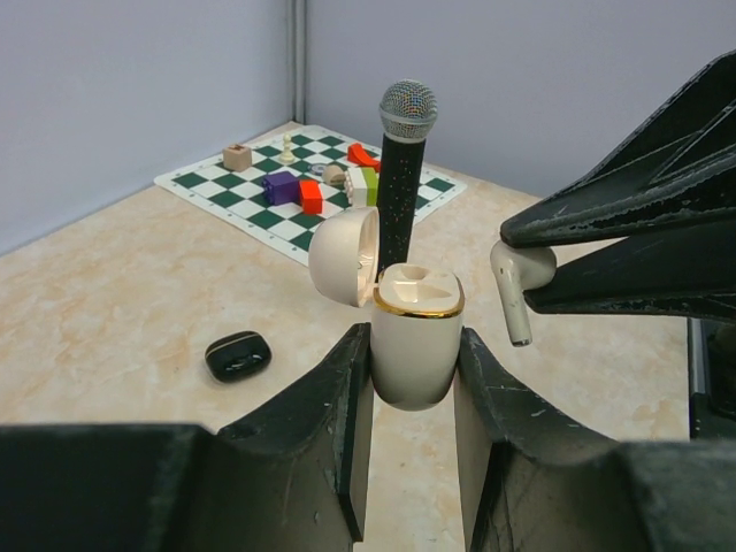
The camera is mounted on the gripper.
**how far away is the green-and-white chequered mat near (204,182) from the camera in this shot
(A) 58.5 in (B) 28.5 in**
(B)

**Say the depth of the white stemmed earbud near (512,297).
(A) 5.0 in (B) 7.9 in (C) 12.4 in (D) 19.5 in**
(A)

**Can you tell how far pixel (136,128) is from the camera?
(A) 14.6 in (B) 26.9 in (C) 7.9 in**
(B)

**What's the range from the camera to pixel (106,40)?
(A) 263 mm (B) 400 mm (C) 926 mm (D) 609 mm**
(D)

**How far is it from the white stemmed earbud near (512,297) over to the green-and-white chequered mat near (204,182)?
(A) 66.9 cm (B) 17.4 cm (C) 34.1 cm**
(A)

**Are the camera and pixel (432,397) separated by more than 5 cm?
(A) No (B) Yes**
(B)

